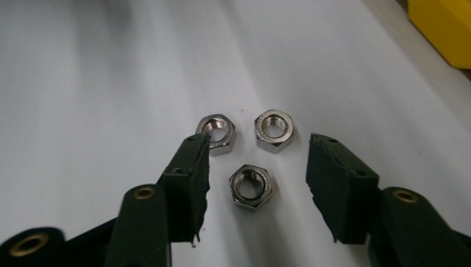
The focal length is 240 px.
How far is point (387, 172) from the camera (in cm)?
13.0
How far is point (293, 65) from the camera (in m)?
0.164
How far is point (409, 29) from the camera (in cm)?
17.2
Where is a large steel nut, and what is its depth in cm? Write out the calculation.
Location: (249, 171)
Opposite edges: (234, 202), (266, 171)
Apparent span = √((266 − 234)² + (202 − 171)²) = 45 px
True span ≈ 2.2 cm
Distance from the camera = focal length × true span ÷ apparent span = 240 × 2.2 ÷ 45 = 11.7 cm
